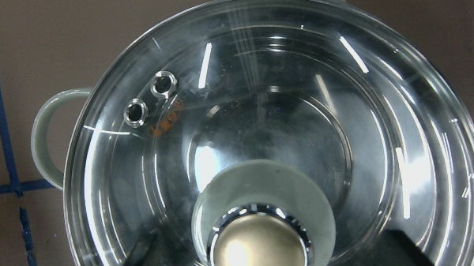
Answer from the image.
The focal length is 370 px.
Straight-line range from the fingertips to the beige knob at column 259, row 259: 0.5 in.
